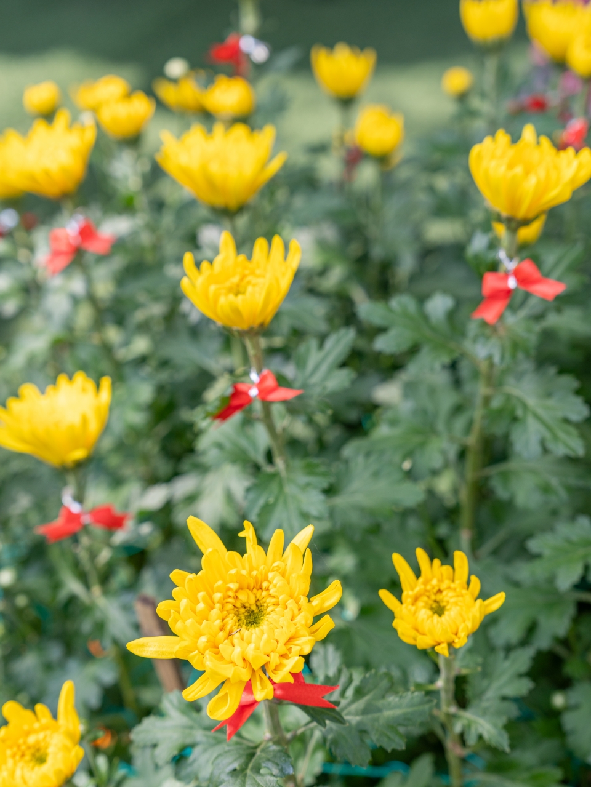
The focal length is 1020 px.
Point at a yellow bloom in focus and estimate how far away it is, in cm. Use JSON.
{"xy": [242, 617], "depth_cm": 41.2}
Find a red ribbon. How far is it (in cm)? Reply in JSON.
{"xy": [279, 693], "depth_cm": 42.4}
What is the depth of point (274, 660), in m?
0.393
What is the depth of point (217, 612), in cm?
40.2
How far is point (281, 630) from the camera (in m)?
0.393
